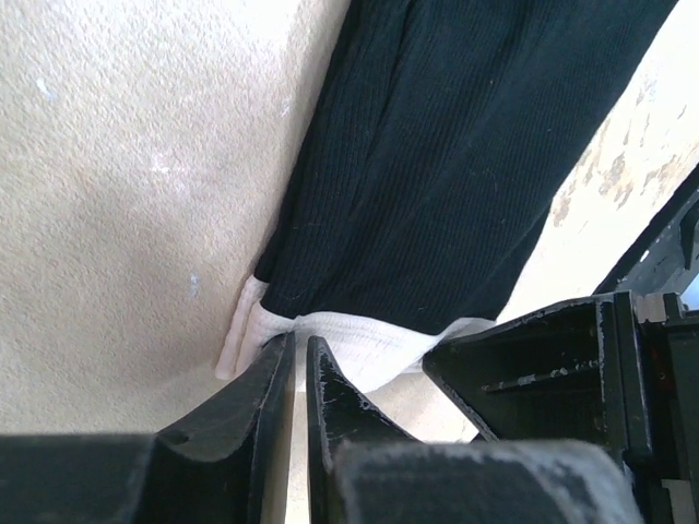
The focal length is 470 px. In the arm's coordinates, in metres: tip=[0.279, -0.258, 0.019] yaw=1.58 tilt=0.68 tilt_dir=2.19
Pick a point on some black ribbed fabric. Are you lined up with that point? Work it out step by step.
Black ribbed fabric: pixel (473, 84)
Spot straight below the gripper: (282, 323)
Error right in the picture ≈ 0.070 m
Error up in the picture ≈ 0.072 m
Picture right, in the arm's axes = (cos(yaw), sin(yaw)) = (cos(1.58), sin(1.58)) = (-0.009, 1.000)
Picture up, in the arm's axes = (-sin(yaw), cos(yaw)) = (-1.000, -0.009)
Move = error right × picture right + error up × picture up = 0.070 × (-0.009, 1.000) + 0.072 × (-1.000, -0.009) = (-0.073, 0.069) m
Goal = tip + move = (0.279, -0.258) + (-0.073, 0.069) = (0.206, -0.189) m
Distance to move = √((-0.073)² + 0.069²) = 0.100 m
Lined up (within 0.02 m)? 0.100 ≥ 0.02, so no
